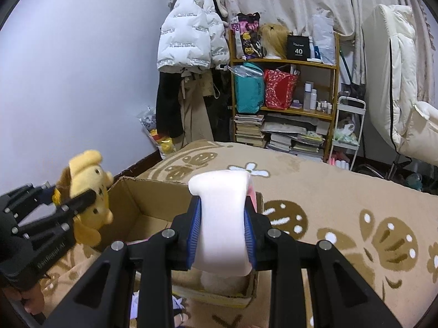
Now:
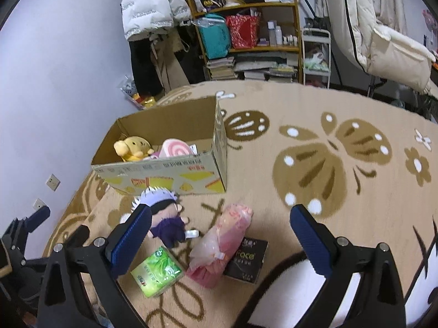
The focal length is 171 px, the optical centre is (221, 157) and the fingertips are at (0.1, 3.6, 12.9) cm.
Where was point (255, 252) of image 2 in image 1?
out of view
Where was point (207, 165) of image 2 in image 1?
[239, 301]
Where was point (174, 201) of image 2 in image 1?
[180, 310]
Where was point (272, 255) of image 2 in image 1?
out of view
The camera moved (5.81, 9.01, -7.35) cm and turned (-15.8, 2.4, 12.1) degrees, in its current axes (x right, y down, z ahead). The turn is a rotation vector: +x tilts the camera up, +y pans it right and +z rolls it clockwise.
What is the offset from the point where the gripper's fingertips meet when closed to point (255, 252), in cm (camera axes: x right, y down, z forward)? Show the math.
Match in image 1: out of view, so can't triangulate
Estimated depth ≈ 20.2 cm
Right of the camera ≈ 4.7 cm
Down from the camera ≈ 12.8 cm
From the fingertips = (right, down, depth) - fingertips = (4.7, 12.8, 20.2) - (0.1, 3.6, 12.9) = (4.6, 9.2, 7.3) cm
Would the fingertips close on that exact spot? no
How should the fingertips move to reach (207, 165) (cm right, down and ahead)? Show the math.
Match in image 1: (239, 301)
Lens distortion: too large to triangulate
Estimated depth ≈ 23.8 cm
Right of the camera = (x - centre x) · depth / focal length = (207 - 221) · 23.8 / 171 = -1.9 cm
Down from the camera = (y - centre y) · depth / focal length = (165 - 157) · 23.8 / 171 = 1.1 cm
From the fingertips = (right, down, depth) - fingertips = (-1.9, 1.1, 23.8) - (0.1, 3.6, 12.9) = (-2.0, -2.5, 10.9) cm
Would the fingertips close on that exact spot? no
